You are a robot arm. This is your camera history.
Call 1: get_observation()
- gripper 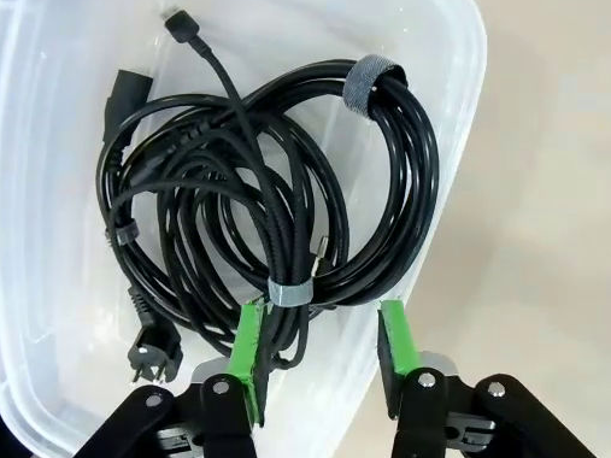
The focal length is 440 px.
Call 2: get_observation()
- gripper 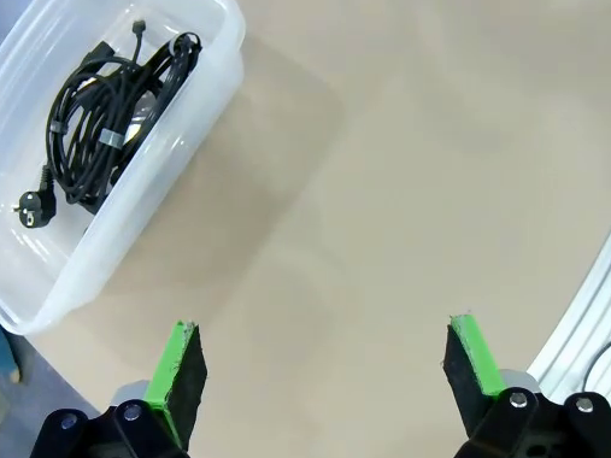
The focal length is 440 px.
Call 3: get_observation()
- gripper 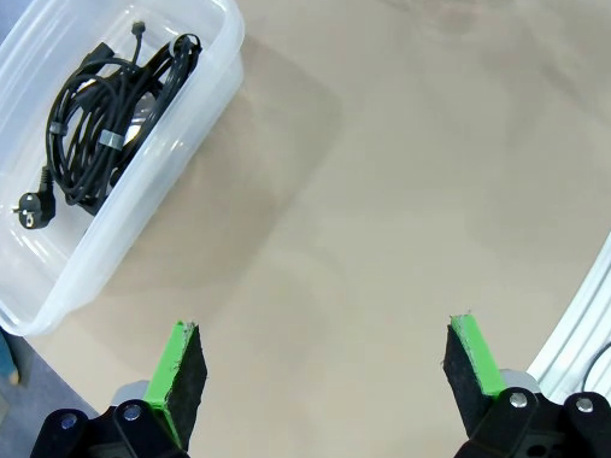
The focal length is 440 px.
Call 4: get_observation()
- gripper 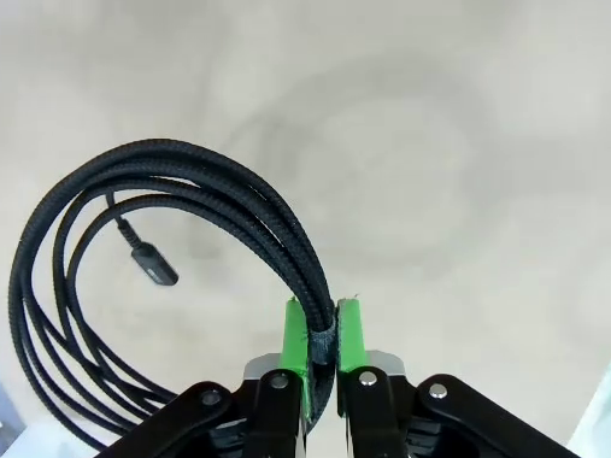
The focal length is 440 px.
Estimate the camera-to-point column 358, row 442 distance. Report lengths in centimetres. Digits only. 8.4
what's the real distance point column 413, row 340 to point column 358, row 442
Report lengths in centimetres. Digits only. 22.3
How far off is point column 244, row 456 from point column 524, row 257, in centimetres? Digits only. 23.8
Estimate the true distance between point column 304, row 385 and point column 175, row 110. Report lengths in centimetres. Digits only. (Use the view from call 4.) 18.3
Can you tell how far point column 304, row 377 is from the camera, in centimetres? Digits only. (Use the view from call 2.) 39.3
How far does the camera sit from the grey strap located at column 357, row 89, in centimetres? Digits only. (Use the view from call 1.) 14.9
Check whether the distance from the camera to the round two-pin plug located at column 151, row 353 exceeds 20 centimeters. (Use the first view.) yep
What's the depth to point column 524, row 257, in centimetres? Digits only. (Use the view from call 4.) 26.0
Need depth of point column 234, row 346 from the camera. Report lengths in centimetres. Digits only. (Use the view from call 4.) 30.8
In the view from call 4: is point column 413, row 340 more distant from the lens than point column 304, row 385 yep
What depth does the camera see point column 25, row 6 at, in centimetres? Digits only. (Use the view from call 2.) 144.0
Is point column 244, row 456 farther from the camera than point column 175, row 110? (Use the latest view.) nope
